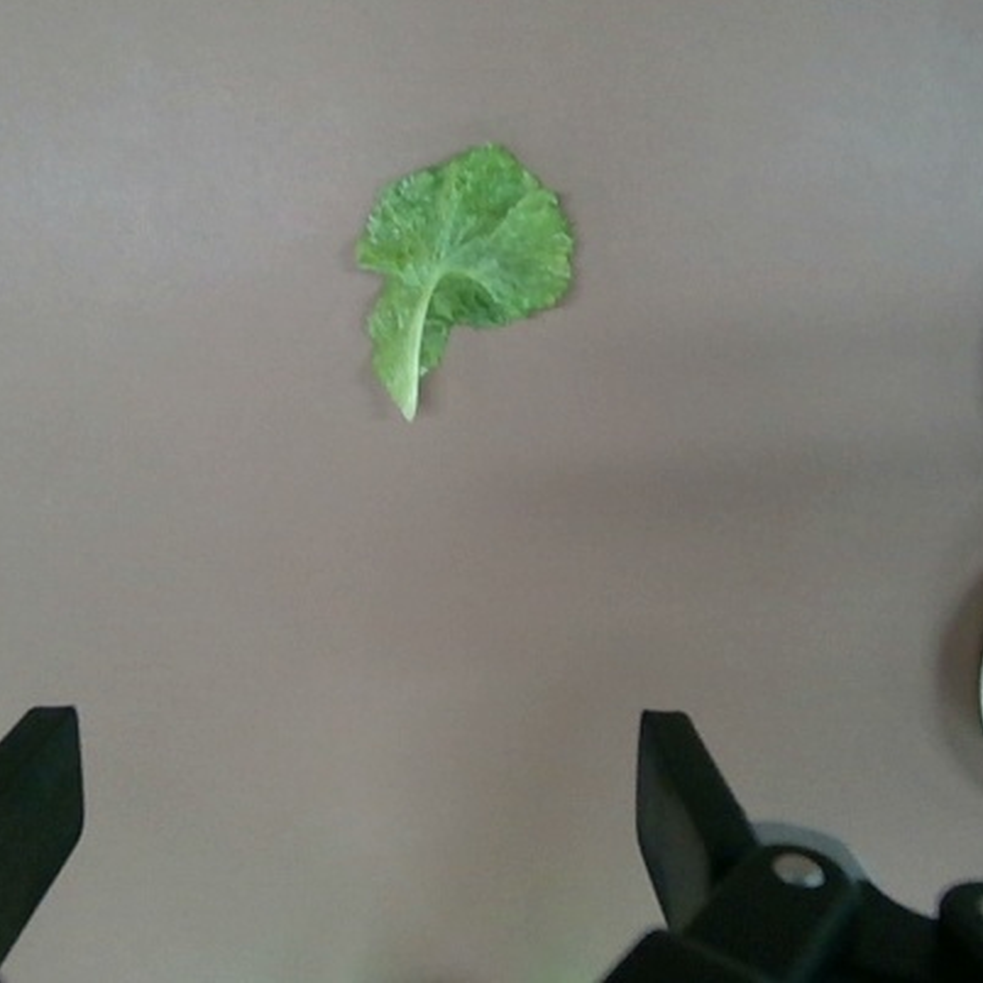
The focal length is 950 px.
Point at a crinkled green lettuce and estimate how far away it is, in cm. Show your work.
Location: (468, 238)
Edge pixels: (368, 327), (542, 188)
Apparent size = √((542 - 368)² + (327 - 188)²) = 223 px
Real size ≈ 13.8 cm
Distance = focal length · real size / apparent size = 950 · 13.8 / 223 = 58.8 cm
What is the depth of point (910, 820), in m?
0.656
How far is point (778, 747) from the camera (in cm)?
65.0
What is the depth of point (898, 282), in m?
0.598
